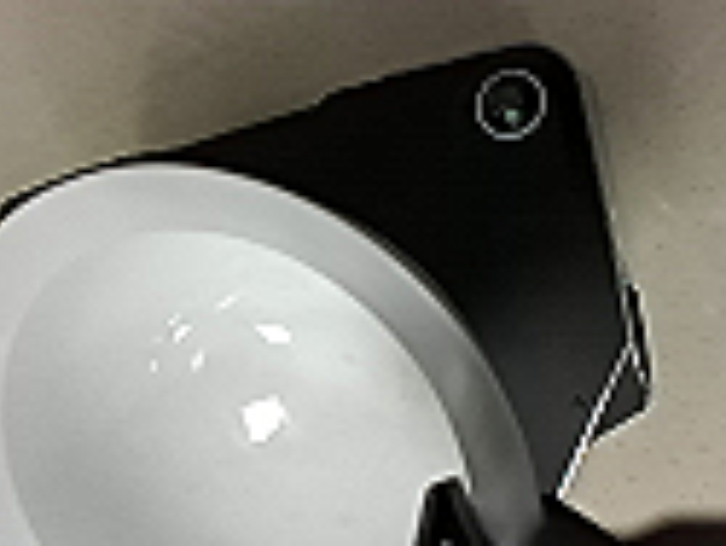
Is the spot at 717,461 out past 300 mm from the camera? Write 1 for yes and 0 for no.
1
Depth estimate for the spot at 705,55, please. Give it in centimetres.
Approx. 57.1 cm
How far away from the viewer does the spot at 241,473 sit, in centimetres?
Approx. 17.5 cm
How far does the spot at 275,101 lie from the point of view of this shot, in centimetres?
Approx. 75.9 cm
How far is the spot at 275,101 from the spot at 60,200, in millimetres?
Approx. 643 mm
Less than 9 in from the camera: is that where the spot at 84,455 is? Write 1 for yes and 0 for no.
1
